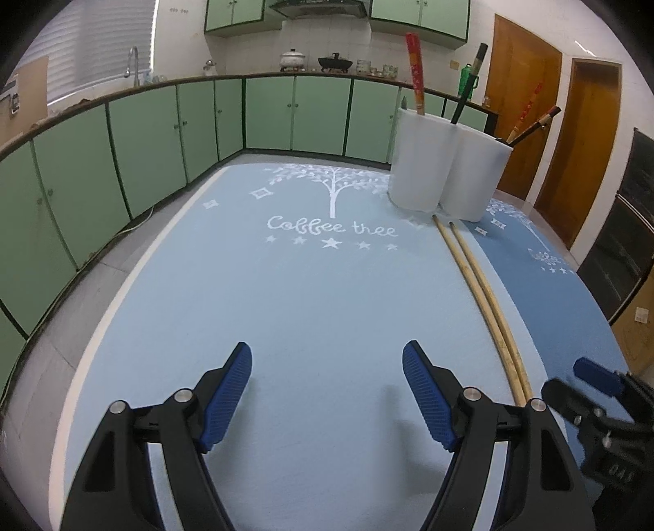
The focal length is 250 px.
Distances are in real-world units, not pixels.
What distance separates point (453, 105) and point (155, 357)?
219.5 cm

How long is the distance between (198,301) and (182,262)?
2.08 inches

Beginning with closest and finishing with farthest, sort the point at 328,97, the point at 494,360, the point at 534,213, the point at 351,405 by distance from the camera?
the point at 351,405, the point at 494,360, the point at 328,97, the point at 534,213

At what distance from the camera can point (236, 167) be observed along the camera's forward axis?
367mm

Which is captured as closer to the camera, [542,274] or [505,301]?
[505,301]

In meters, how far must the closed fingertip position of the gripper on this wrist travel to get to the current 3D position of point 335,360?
0.023

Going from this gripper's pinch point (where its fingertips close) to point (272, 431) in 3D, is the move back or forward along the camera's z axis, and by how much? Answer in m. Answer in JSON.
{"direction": "back", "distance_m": 0.020}

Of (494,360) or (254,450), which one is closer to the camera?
(254,450)

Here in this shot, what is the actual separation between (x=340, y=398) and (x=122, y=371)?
0.468 feet

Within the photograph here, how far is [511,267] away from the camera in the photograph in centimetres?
23.7

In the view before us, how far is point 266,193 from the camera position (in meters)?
0.297

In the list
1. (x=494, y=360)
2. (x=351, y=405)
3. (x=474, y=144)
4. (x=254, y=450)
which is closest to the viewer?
(x=254, y=450)

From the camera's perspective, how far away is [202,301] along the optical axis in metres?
0.167

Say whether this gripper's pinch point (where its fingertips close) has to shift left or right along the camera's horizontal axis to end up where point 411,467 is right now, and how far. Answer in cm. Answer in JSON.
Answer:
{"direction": "right", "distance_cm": 4.5}

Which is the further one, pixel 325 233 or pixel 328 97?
pixel 328 97

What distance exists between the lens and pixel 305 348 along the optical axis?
0.150m

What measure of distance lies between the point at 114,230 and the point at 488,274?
151.5 cm

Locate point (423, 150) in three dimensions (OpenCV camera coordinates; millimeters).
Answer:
(110, -146, 245)

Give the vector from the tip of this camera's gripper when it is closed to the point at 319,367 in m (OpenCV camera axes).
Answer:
(-0.004, 0.018, 0.011)

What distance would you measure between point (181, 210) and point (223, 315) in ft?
0.586

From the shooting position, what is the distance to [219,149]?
168.8 centimetres

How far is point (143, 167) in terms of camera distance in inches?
39.99

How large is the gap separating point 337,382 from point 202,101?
6.230ft

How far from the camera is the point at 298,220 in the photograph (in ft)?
0.842

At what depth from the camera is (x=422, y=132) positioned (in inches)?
9.04

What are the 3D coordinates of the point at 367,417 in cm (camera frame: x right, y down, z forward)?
(2.2, 7.6, 12.1)

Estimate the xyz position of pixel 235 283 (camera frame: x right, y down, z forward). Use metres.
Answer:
(-0.070, 0.004, 0.184)
